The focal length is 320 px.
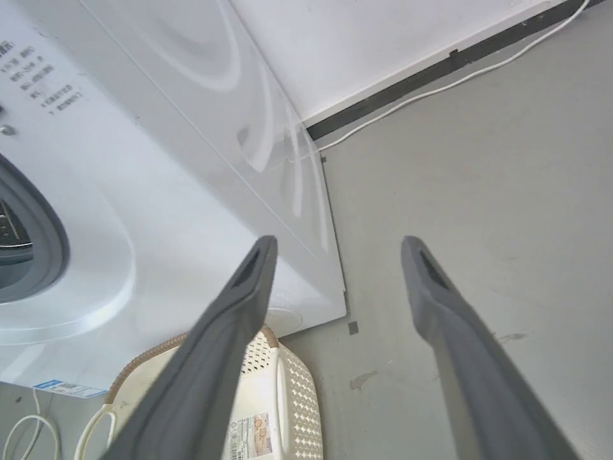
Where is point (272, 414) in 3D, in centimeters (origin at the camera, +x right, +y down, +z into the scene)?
(-3.4, 18.7, 31.9)

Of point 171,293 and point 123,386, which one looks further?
point 123,386

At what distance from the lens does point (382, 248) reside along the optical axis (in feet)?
1.879

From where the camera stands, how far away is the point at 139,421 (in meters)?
0.058

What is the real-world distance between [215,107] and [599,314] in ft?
1.737

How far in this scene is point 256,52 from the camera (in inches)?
24.74

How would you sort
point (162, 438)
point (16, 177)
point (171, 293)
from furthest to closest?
point (171, 293) > point (16, 177) > point (162, 438)

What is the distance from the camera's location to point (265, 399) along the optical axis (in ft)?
1.652

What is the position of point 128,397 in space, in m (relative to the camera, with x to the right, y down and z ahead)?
(-0.269, 0.254, 0.486)

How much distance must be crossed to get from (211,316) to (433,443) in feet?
1.381

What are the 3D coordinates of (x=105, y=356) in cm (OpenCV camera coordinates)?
(-32.3, 20.4, 52.1)

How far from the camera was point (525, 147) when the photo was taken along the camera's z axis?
535 millimetres

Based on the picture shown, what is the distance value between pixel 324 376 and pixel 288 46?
2.161 feet

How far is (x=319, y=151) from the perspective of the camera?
832 mm

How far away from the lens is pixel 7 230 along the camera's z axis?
0.491 m

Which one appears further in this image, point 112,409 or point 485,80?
point 485,80

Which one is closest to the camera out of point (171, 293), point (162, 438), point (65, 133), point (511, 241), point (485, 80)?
point (162, 438)

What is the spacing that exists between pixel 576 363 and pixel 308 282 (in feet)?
1.115

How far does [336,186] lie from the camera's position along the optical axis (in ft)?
2.391

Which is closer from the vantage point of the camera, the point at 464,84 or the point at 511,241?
the point at 511,241

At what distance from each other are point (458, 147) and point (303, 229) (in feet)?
1.256

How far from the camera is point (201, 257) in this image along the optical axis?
346 millimetres

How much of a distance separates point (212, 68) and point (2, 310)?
431 mm
